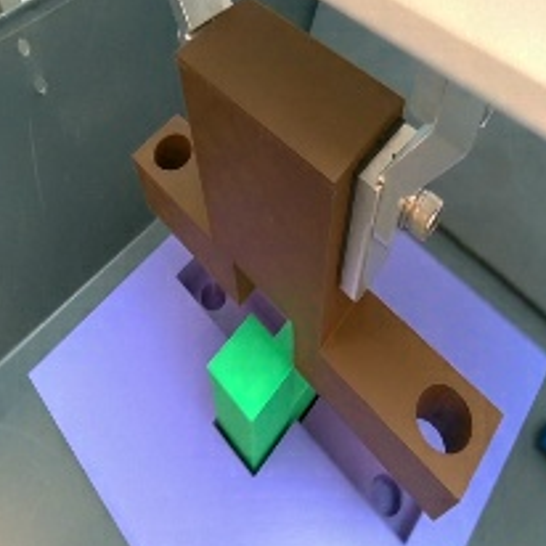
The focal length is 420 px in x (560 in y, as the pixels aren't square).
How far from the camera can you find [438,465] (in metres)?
0.141

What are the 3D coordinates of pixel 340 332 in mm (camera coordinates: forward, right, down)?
(163, 26, 18)

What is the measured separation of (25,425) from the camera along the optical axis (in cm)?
28.3

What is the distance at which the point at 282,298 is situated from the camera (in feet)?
0.516

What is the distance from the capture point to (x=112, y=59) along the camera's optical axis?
29.9 centimetres

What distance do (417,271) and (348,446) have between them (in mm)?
102

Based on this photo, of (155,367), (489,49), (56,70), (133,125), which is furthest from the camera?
(133,125)

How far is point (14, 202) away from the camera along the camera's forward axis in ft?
0.914

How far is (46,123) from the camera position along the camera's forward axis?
0.919 feet

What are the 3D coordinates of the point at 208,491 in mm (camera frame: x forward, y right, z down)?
(219, -35, 88)

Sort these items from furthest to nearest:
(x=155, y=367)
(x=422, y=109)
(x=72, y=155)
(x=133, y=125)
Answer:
(x=133, y=125) > (x=72, y=155) > (x=155, y=367) > (x=422, y=109)

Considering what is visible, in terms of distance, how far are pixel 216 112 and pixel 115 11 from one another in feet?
0.706

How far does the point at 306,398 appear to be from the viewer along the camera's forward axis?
0.820ft

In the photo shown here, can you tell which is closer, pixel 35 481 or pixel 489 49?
pixel 489 49

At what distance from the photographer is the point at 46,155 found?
0.285 meters

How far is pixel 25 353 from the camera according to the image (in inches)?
12.07

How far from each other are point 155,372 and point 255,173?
15.5 cm

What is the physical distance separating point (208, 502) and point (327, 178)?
16.5 cm

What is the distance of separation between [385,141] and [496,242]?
277 mm

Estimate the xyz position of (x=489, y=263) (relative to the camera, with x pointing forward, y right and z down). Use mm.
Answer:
(347, 180, -6)

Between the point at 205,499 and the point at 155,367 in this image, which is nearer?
the point at 205,499

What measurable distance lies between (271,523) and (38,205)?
22.8 cm

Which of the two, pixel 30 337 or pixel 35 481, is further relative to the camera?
pixel 30 337
